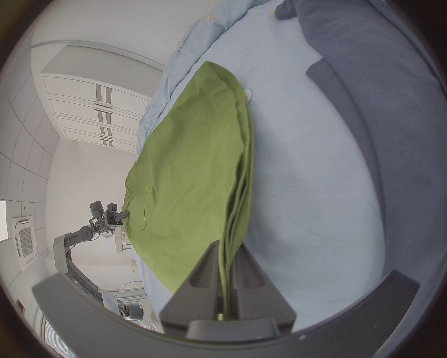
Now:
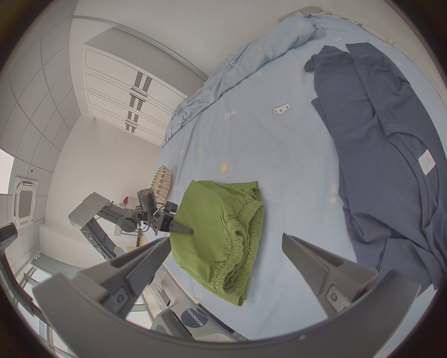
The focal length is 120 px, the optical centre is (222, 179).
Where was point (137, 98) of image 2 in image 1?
[103, 112]
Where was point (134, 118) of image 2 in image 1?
[108, 132]
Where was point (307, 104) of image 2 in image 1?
[296, 82]
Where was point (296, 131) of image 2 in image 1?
[266, 176]
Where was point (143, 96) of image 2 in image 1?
[108, 108]
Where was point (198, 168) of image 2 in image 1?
hidden
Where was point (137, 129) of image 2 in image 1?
[115, 142]
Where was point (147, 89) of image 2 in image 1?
[111, 100]
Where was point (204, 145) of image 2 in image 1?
hidden
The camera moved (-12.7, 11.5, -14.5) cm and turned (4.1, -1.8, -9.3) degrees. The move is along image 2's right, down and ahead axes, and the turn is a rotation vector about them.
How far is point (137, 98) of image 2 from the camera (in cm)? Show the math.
Match in image 1: (103, 112)
Lens distortion: too large to triangulate
Depth ~ 120.2 cm
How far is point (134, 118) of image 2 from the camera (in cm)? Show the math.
Match in image 1: (108, 132)
Lens distortion: too large to triangulate
Depth ~ 159.2 cm
